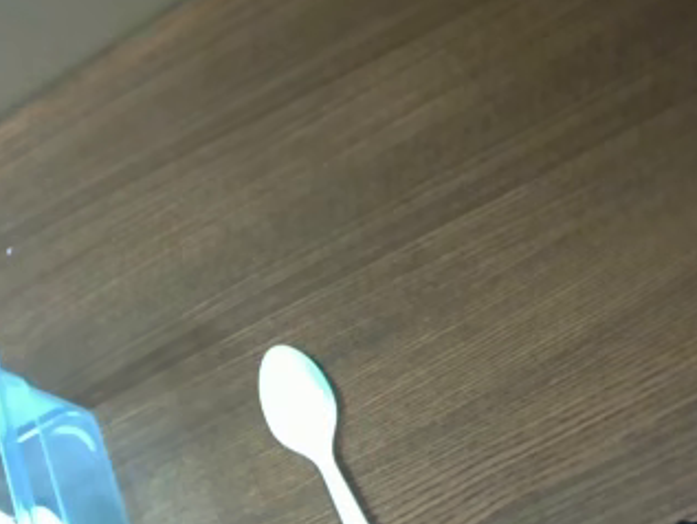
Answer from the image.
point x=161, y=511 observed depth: 36.2 centimetres
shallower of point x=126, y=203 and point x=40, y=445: Point x=40, y=445
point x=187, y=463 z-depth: 36.9 centimetres
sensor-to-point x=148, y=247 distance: 42.8 centimetres
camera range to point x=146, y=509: 36.4 centimetres
